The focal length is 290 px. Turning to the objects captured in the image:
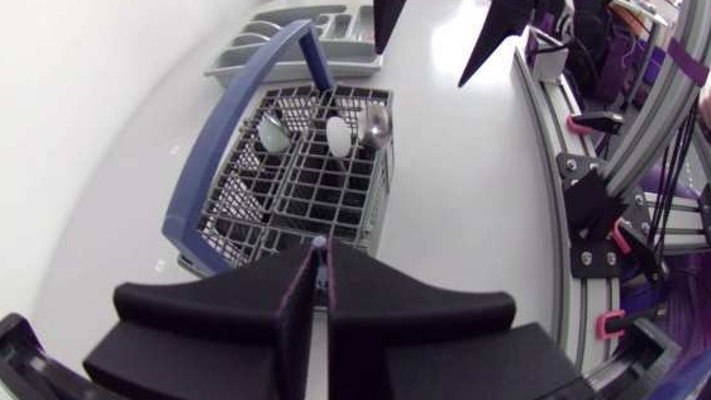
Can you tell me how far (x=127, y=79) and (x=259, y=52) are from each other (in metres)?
0.65

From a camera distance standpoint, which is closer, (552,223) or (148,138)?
(552,223)

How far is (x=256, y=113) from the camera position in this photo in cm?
28.5

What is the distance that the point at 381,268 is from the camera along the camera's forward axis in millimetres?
78

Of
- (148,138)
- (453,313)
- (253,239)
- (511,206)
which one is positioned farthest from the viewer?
(148,138)

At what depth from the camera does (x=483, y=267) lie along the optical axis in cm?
29.0

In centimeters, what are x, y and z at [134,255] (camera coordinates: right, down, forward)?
(-34.3, 9.8, 35.0)

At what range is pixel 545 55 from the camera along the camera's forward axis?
339mm

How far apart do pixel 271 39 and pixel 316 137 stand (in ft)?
0.31

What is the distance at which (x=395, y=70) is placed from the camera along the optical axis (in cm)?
47.8

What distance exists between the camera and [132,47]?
500 millimetres

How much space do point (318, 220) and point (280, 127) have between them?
0.10 metres

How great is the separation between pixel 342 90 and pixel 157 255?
1.143 ft

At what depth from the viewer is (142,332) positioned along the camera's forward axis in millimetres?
36

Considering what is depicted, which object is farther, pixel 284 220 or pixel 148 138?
pixel 148 138

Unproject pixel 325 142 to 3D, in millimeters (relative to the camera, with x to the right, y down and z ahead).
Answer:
(-26, -51, 250)

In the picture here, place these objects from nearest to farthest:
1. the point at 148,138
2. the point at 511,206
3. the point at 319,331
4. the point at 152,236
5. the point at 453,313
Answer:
the point at 453,313 → the point at 319,331 → the point at 511,206 → the point at 152,236 → the point at 148,138

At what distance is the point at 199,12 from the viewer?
0.69 m

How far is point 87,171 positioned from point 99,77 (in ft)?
0.76

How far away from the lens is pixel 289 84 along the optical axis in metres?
0.50

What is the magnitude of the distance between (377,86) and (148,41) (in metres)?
0.66

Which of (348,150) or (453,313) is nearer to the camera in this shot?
(453,313)

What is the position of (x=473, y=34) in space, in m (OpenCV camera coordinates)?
(0.272, -0.354, 0.520)
